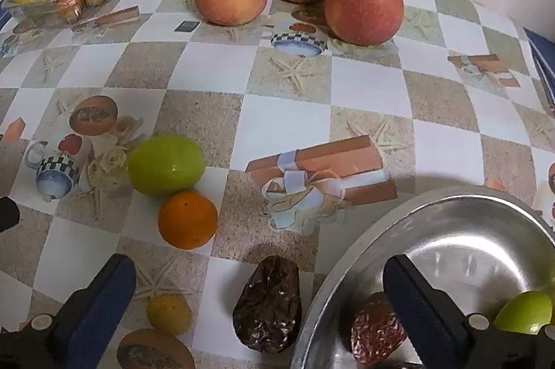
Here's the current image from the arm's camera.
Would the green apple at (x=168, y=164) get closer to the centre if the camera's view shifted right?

No

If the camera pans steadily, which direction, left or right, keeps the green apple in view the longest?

Left

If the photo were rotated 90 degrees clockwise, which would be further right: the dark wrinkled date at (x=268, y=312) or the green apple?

The green apple

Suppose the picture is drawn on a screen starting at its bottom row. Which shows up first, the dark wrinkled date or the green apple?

The dark wrinkled date

